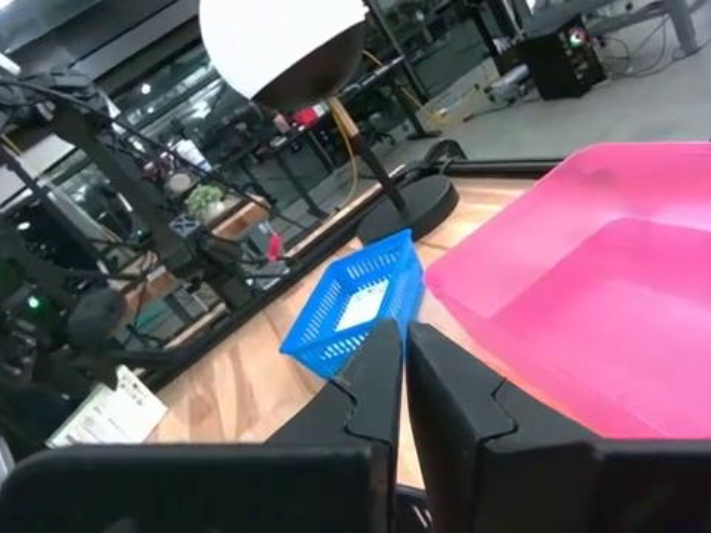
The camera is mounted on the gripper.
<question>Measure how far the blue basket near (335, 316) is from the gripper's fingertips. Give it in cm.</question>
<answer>41.1 cm</answer>
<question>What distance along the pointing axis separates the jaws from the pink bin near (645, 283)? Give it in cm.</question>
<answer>20.9 cm</answer>
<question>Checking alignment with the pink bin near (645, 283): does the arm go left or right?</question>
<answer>Right</answer>
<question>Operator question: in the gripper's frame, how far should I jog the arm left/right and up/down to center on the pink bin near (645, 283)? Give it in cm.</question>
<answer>18.2 cm right, 7.3 cm down</answer>
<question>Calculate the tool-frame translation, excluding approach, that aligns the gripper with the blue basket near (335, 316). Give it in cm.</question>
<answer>4.3 cm left, 17.7 cm down</answer>
